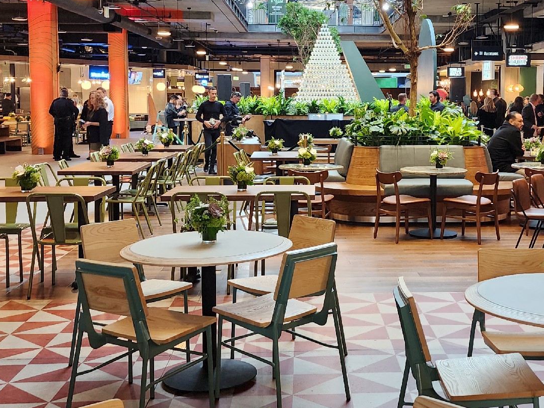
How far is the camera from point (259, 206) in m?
8.32

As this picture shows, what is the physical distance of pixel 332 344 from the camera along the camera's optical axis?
15.8 feet

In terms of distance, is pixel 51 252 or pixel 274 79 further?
pixel 274 79

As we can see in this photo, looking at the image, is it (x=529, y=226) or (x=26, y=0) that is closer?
(x=529, y=226)

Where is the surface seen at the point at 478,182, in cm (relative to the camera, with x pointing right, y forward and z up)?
(230, 775, 23)

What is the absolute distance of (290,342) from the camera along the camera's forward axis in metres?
4.98

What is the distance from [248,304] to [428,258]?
12.0ft

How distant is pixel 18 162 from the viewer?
18.0m

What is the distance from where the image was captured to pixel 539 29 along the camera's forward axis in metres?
19.8

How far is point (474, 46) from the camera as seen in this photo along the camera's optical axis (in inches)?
872

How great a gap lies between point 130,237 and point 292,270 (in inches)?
58.1

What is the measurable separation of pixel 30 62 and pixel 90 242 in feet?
47.3

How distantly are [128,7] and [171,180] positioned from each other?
15.2 meters

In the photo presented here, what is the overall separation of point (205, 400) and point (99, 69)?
32081 mm

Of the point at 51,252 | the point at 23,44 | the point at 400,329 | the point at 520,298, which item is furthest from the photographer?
the point at 23,44

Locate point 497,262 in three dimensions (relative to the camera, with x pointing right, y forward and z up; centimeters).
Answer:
(118, 367, -31)

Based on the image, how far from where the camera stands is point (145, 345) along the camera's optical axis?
3445 mm

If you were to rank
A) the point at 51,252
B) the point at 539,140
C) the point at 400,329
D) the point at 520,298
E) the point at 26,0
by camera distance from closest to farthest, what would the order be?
1. the point at 520,298
2. the point at 400,329
3. the point at 51,252
4. the point at 539,140
5. the point at 26,0

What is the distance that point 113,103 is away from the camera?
23.2 metres

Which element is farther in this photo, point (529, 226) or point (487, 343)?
point (529, 226)

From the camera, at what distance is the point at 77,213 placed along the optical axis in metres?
6.47

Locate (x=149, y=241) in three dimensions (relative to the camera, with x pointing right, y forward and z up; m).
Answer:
(-0.73, 4.46, -0.22)

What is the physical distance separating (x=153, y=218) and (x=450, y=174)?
3994 mm
